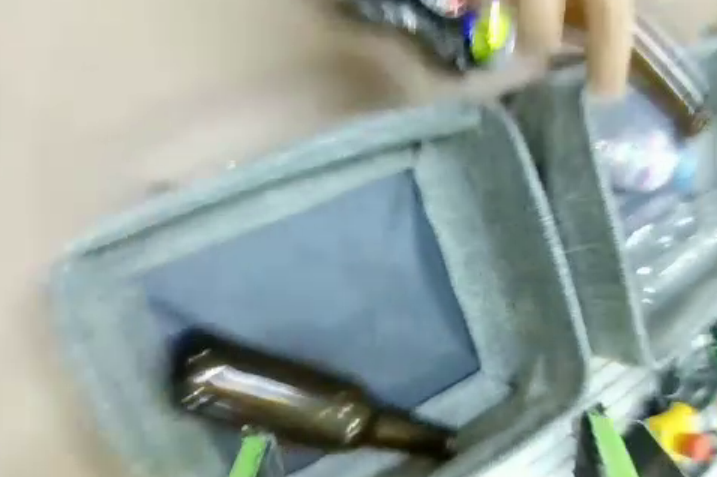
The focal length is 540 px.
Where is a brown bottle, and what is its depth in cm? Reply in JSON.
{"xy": [228, 383], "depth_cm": 30.0}
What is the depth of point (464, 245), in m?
0.393
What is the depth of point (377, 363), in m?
0.381
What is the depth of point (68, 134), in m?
0.303
